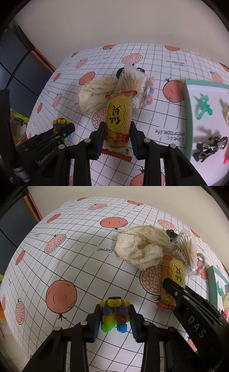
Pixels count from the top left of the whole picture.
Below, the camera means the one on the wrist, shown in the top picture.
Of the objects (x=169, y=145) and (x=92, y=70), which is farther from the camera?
(x=92, y=70)

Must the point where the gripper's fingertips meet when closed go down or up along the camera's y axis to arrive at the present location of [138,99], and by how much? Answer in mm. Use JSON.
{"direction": "up", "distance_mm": 39}

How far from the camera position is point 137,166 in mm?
134

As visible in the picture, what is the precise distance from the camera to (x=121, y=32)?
333mm

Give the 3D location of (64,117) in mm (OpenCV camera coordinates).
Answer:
(-172, 57, 257)

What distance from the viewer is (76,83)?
31.8 cm

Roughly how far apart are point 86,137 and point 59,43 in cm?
86.1

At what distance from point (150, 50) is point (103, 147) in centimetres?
33.5

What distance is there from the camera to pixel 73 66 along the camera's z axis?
1.356 feet

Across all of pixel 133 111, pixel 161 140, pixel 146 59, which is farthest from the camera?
pixel 146 59

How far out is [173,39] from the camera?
0.797 ft

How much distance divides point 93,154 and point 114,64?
28.7 cm

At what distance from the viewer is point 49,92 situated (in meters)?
0.39

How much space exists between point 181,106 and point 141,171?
0.536 ft

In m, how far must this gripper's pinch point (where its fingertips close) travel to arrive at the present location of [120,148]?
0.04

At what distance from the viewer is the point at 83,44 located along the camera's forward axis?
489 mm

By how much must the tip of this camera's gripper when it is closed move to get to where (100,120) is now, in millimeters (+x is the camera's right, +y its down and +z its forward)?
(-40, 12, 81)

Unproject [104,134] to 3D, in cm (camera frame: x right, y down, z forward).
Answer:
(-1.5, 4.4, 11.1)

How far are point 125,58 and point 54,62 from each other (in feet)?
4.10

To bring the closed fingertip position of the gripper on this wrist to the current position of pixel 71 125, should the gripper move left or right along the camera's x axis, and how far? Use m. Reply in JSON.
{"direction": "left", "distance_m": 0.087}

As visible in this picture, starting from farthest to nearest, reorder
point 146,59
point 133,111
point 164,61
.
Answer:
point 146,59, point 164,61, point 133,111

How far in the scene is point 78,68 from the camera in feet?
1.22

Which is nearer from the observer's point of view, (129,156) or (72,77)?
(129,156)

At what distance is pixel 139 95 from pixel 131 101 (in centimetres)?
5.6

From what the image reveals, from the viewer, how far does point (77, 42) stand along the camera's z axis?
495mm

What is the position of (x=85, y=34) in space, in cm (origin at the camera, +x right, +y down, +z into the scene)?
(-19.4, -42.2, 41.9)

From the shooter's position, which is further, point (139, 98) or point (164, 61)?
point (164, 61)
